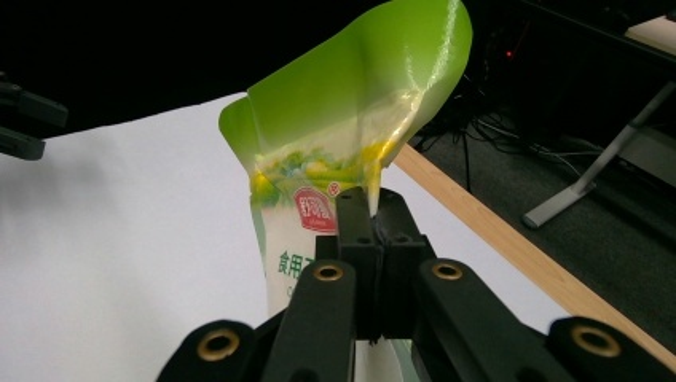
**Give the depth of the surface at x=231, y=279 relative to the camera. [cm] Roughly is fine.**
The depth is 36 centimetres.

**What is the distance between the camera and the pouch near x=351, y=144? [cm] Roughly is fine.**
Approximately 13 centimetres.

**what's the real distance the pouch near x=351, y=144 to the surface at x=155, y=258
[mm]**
319 millimetres or so.

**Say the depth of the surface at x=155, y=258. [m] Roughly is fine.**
Roughly 0.36 metres from the viewpoint.

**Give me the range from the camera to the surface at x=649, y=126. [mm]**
Maybe 1356 millimetres.

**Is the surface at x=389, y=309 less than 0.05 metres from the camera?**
No.

